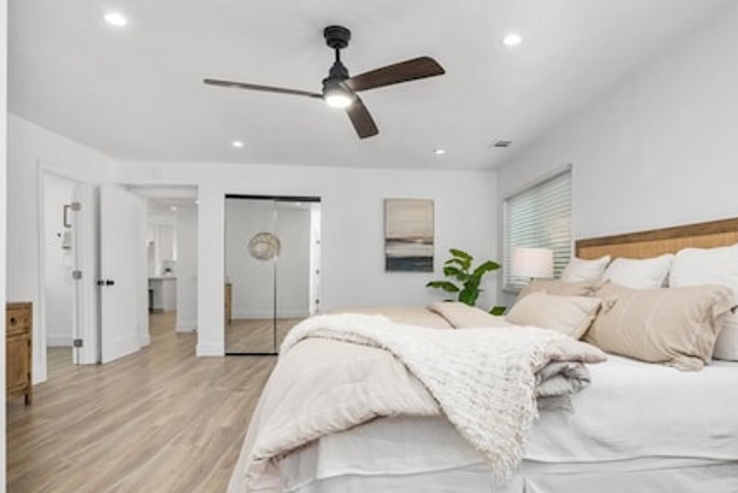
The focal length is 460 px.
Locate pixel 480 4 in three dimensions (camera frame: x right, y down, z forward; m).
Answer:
(0.55, -1.17, 2.25)

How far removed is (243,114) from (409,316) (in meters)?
2.29

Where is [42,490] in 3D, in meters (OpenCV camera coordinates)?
(-1.53, 1.16, 2.24)

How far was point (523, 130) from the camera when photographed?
4223 mm

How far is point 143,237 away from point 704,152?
6222 mm

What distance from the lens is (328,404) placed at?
146cm

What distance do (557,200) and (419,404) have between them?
11.0 feet

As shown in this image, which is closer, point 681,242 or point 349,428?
point 349,428

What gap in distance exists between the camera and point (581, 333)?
2.06 metres

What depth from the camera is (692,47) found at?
94.4 inches

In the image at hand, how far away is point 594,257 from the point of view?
128 inches

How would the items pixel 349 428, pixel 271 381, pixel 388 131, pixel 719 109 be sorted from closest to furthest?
pixel 349 428
pixel 271 381
pixel 719 109
pixel 388 131

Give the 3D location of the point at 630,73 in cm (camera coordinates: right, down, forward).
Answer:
(171, -113, 292)

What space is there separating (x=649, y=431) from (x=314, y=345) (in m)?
1.28

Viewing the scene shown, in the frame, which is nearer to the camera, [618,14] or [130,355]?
[618,14]

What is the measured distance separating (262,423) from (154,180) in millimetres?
5094

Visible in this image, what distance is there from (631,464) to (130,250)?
19.5 ft

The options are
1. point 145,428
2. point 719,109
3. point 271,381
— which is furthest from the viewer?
point 145,428

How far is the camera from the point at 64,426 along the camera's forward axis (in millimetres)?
3162

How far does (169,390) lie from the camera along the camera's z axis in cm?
408

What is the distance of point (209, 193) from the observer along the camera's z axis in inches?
231

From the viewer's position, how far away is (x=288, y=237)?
19.6 ft

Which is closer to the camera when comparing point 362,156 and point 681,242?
point 681,242
